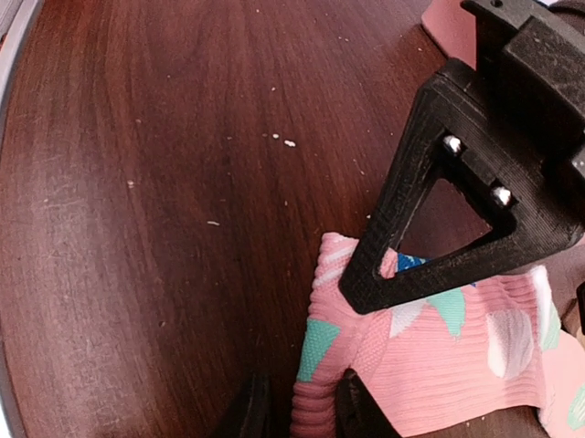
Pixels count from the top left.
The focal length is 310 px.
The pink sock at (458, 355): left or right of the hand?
right

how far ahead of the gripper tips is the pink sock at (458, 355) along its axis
approx. 0.025 m

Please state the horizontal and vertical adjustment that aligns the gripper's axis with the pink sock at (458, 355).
right: 0.075 m / down: 0.023 m

